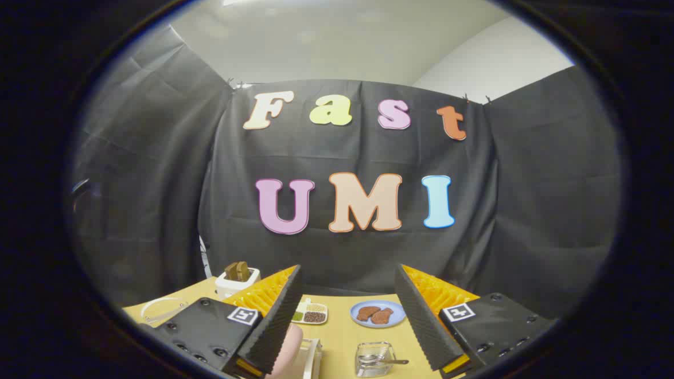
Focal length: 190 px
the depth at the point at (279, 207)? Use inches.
roughly 35.6 in
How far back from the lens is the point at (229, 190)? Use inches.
roughly 36.4 in
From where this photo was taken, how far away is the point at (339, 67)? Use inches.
roughly 74.2 in
